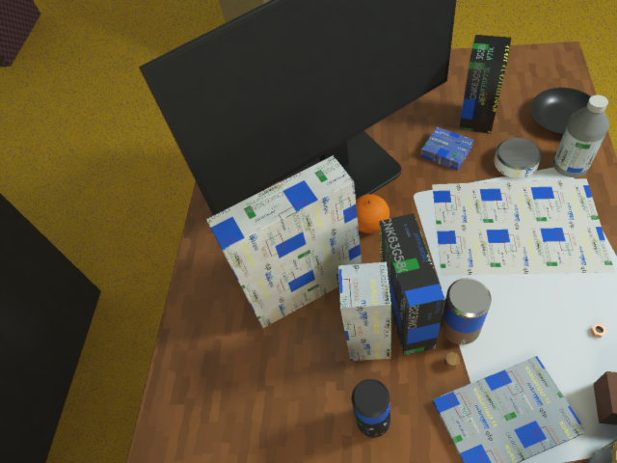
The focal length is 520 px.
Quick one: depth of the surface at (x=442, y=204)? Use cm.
about 103.2 cm

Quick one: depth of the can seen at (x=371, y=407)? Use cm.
about 70.6 cm

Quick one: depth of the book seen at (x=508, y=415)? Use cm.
about 78.9 cm

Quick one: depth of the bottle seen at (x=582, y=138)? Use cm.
about 93.9 cm

